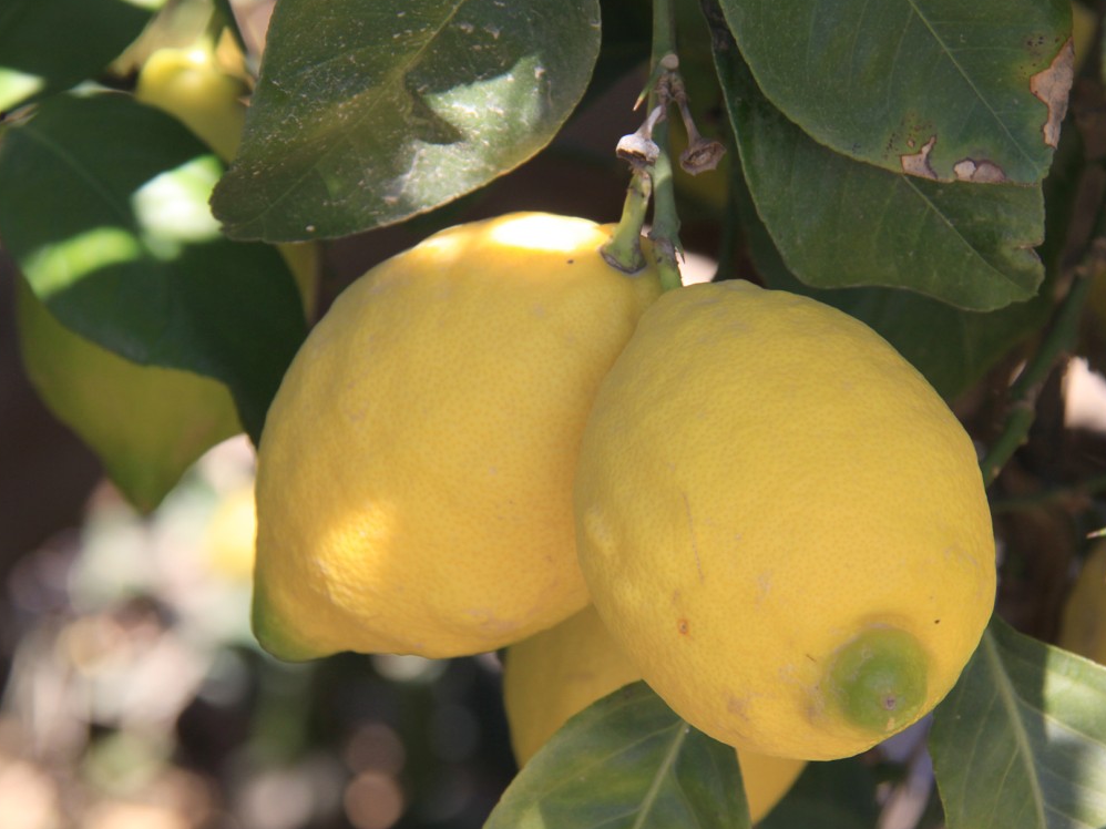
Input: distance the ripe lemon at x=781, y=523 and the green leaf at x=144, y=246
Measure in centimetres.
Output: 15.4 cm
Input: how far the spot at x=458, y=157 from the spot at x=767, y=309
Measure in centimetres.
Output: 5.9 cm
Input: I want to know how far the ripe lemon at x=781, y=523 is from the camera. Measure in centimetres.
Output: 29.0 cm
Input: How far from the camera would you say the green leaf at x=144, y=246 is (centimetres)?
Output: 38.6 cm
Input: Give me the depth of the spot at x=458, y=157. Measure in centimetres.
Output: 33.4 cm
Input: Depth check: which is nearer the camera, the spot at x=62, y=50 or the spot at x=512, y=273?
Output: the spot at x=512, y=273
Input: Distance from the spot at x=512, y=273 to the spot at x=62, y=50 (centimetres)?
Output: 13.5 cm
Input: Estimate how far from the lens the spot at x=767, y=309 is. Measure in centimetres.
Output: 31.5 cm
